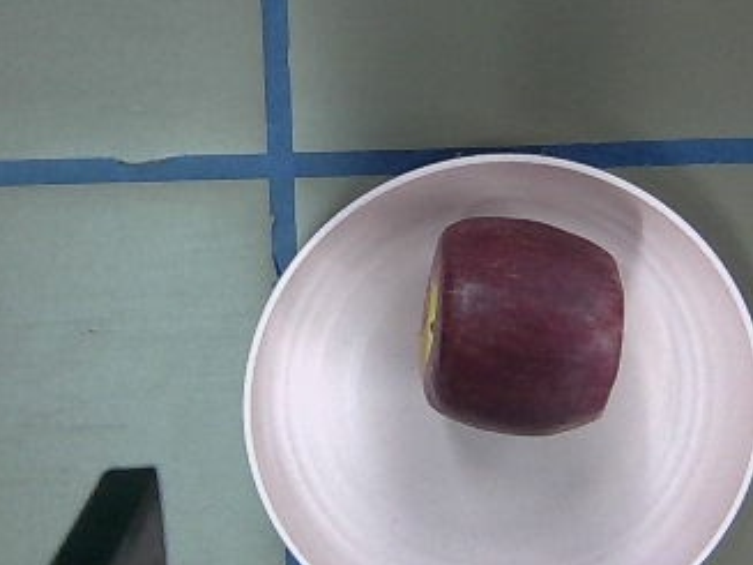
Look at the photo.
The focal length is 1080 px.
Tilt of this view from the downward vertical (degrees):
13
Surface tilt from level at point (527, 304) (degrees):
23
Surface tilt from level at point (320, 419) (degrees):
16
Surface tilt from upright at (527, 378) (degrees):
79
